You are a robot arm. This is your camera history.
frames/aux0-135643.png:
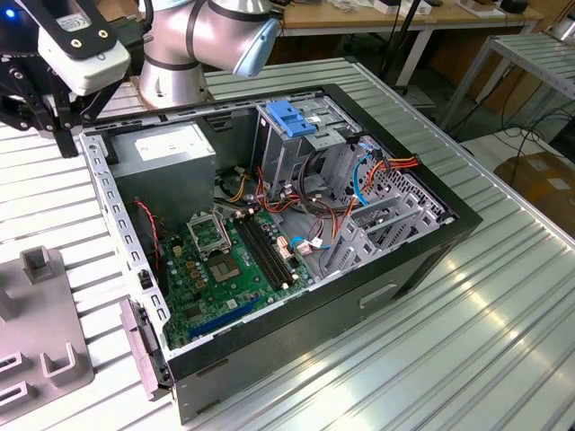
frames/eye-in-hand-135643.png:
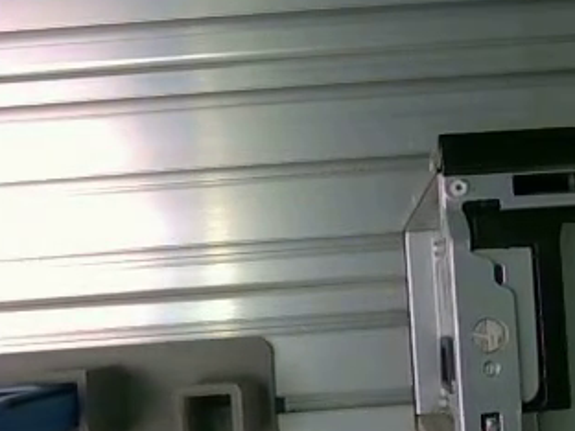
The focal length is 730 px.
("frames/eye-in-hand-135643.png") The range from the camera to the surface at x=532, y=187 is 20.2 cm.
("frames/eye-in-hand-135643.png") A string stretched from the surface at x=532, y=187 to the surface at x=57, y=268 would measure 26.5 cm.
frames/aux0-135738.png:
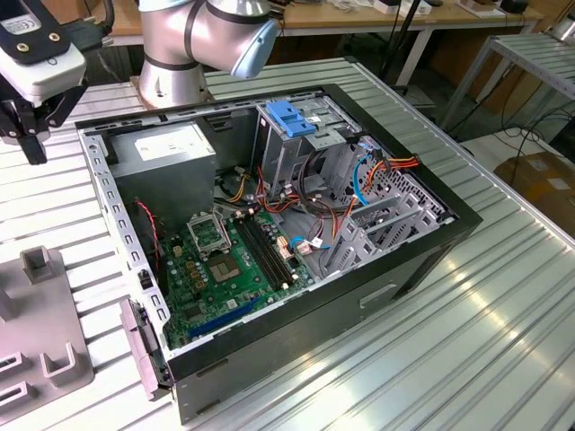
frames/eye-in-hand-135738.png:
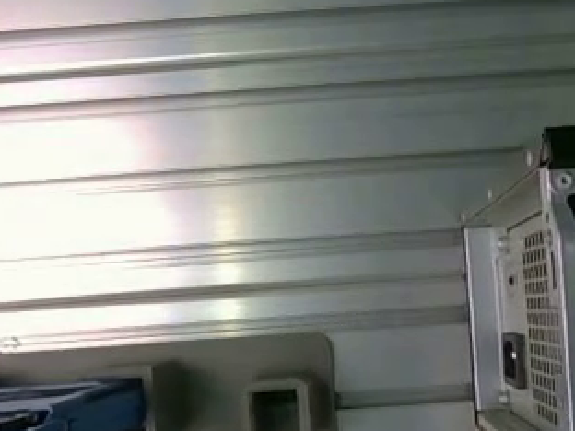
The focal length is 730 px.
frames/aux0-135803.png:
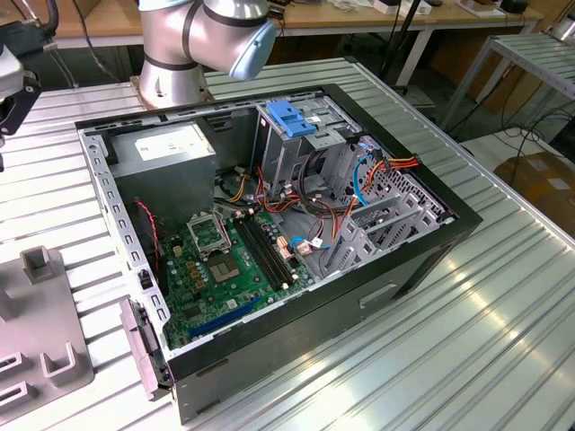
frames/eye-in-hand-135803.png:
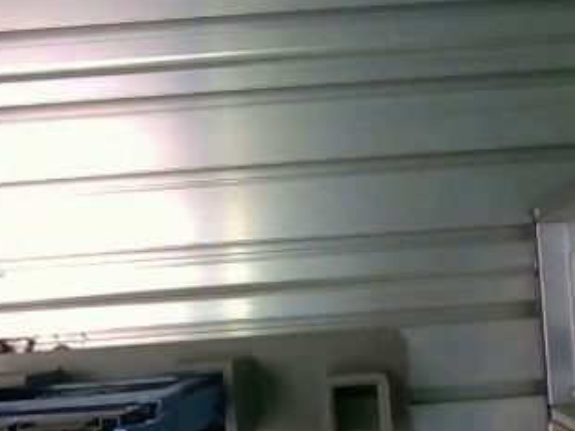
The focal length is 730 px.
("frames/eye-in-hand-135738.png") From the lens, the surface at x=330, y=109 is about 38.3 cm away.
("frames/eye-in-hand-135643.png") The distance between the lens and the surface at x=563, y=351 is 19.4 cm.
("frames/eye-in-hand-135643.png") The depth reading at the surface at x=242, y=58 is 39.2 cm.
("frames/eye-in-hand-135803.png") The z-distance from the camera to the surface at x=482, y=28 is 38.0 cm.
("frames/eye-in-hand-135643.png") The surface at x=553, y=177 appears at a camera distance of 20.2 cm.
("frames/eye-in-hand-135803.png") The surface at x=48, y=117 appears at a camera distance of 39.7 cm.
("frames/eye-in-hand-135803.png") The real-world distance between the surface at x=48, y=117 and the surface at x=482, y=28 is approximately 23.0 cm.
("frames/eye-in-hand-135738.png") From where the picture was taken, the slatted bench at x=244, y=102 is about 38.8 cm away.
